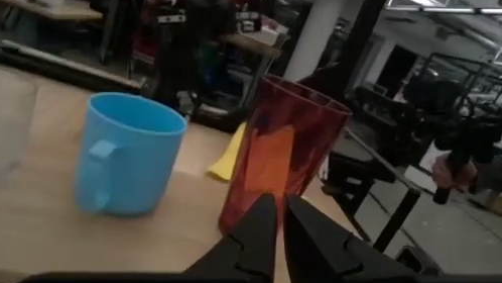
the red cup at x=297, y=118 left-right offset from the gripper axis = 2.4 centimeters to the right
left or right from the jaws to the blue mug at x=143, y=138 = Left
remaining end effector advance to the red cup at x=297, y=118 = 15.8 centimeters
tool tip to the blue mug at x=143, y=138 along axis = 14.9 centimeters
